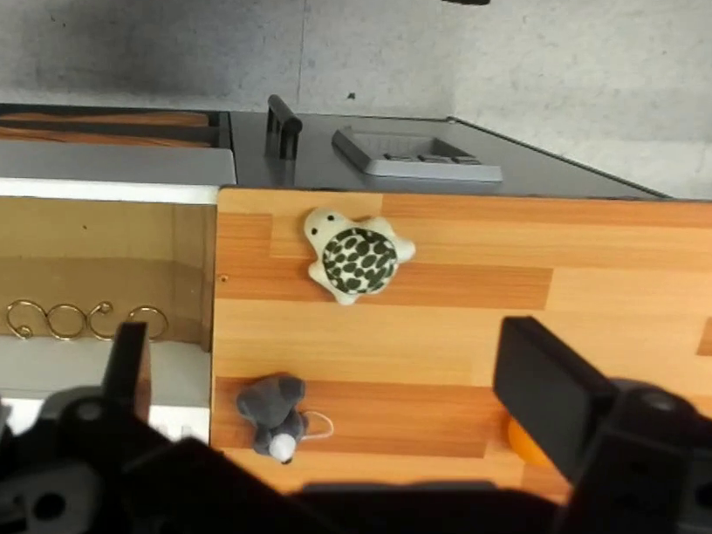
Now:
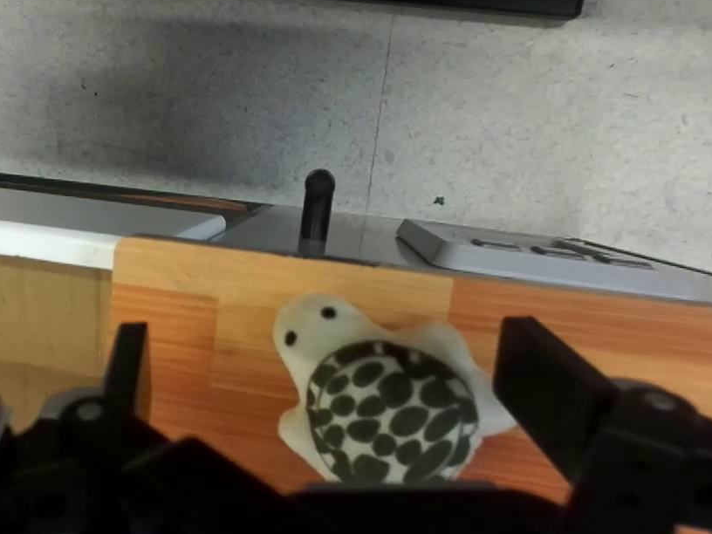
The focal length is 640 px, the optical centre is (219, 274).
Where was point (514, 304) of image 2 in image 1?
[410, 203]
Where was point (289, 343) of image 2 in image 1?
[313, 233]
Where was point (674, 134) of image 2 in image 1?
[518, 32]
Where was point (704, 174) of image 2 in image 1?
[539, 60]
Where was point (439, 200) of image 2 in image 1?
[351, 95]
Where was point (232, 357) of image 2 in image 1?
[280, 242]
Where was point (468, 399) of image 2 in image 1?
[392, 249]
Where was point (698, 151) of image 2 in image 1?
[535, 43]
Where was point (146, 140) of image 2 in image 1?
[112, 63]
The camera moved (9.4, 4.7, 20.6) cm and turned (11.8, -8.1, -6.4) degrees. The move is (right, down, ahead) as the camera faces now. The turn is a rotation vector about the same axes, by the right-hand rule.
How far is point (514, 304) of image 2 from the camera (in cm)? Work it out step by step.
Match in image 1: (410, 203)
Lens distortion: small
Corrected for the turn = (410, 203) rotated by (-11.8, 8.1, 6.4) degrees = (514, 363)
Disparity in y = 363 - 304 = 59 px
Pixels from centre = 363 - 274 = 89 px
Depth = (focal length * move down - pixels from centre * move ahead) / disparity = (640 * 4.7 - 89 * 20.6) / 59 = (3008 - 1833.4) / 59 = 1174.6 / 59 = 19.9 cm
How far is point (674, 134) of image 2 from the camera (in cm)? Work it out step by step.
Match in image 1: (518, 32)
Lens distortion: small
Corrected for the turn = (518, 32) rotated by (-11.8, 8.1, 6.4) degrees = (637, 200)
Disparity in y = 200 - 134 = 66 px
Pixels from centre = 200 - 274 = -74 px
Depth = (focal length * move down - pixels from centre * move ahead) / disparity = (640 * 4.7 - (-74) * 20.6) / 66 = (3008 - (-1524.4)) / 66 = 4532.4 / 66 = 68.7 cm
